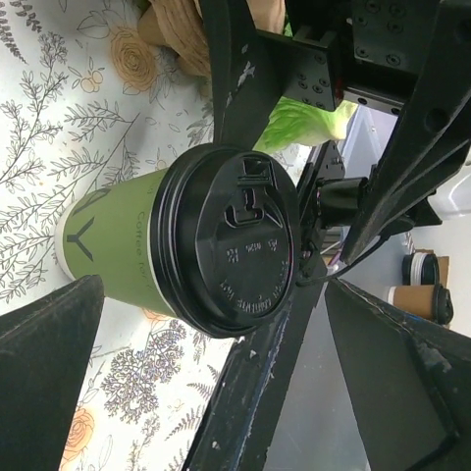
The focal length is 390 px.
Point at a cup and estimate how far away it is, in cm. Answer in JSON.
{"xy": [191, 240], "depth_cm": 14.6}
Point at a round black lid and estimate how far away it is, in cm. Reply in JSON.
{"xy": [224, 216], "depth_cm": 15.8}
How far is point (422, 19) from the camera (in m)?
0.145
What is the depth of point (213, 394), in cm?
35.1
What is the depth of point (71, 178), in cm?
23.6
